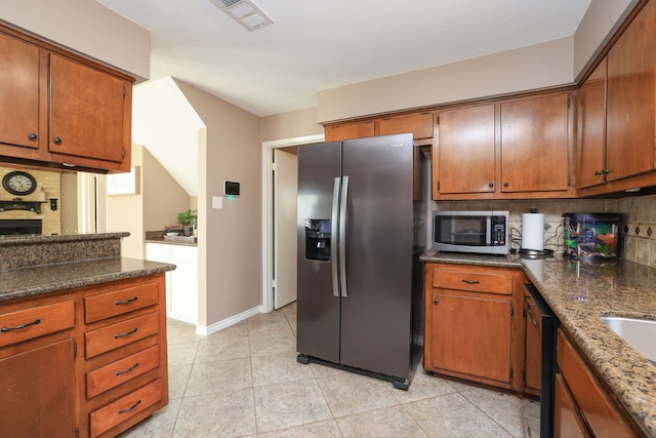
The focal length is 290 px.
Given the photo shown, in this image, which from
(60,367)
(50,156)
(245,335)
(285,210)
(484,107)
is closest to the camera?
(60,367)

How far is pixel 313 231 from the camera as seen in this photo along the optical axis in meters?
2.33

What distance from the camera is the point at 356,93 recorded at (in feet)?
8.64

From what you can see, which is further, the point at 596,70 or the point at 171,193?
the point at 171,193

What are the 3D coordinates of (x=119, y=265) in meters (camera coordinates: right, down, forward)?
(-1.27, 0.28, 1.76)

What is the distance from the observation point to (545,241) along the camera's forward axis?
91.5 inches

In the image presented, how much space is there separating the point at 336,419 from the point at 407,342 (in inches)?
26.3

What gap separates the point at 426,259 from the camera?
6.84ft

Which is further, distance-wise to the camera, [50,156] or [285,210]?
[285,210]

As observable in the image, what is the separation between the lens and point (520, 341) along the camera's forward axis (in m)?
1.87

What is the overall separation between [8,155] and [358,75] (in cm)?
234

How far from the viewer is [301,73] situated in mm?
2477

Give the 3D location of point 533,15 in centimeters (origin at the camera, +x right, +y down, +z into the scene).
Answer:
(124, -122, 174)

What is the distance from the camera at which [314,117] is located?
10.7 feet

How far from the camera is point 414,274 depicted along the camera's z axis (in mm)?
2145

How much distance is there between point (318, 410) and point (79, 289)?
149cm

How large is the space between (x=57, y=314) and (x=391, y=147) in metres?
2.05

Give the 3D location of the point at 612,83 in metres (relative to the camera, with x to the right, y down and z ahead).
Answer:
(1.46, -0.69, 1.48)

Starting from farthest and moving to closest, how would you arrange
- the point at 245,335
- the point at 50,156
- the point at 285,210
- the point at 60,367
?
1. the point at 285,210
2. the point at 245,335
3. the point at 50,156
4. the point at 60,367

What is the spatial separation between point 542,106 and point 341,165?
1.49m

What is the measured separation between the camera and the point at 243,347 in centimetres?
268

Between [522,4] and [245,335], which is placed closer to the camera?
[522,4]

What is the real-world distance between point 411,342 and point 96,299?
6.35 ft
